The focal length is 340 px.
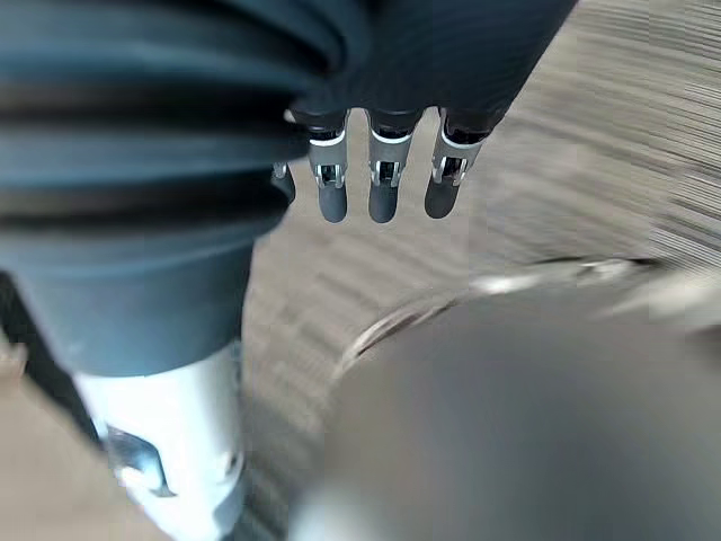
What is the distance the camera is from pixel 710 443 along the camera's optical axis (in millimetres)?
135

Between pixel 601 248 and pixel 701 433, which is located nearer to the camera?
pixel 701 433

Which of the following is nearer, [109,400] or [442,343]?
[109,400]

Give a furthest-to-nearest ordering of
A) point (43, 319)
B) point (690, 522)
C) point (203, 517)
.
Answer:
point (690, 522), point (203, 517), point (43, 319)

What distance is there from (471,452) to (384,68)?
0.152 metres

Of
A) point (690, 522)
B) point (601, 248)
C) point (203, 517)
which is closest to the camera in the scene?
point (203, 517)

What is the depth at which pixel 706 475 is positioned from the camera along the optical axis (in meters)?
0.128

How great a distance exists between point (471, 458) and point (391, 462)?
3.6 cm

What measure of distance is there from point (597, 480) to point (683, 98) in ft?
2.190

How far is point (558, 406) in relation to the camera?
6.20 inches

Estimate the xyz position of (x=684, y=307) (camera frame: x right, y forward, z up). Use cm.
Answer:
(18.6, 18.7, -1.3)

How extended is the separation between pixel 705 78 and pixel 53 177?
798mm

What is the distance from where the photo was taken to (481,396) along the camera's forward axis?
6.64 inches

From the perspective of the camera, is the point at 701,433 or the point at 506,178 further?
the point at 506,178

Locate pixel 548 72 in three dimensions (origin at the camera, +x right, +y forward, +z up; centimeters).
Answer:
(34.1, 58.8, 36.6)

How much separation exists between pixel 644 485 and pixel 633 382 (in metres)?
0.046

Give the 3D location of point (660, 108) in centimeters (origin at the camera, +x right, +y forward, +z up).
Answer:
(48.3, 52.2, 27.3)

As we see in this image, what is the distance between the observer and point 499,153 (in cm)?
60.1

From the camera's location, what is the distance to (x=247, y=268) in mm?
72

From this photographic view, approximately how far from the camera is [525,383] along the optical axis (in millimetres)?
168

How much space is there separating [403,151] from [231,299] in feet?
0.359

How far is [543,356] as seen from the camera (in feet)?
0.578

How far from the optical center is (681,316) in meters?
0.183
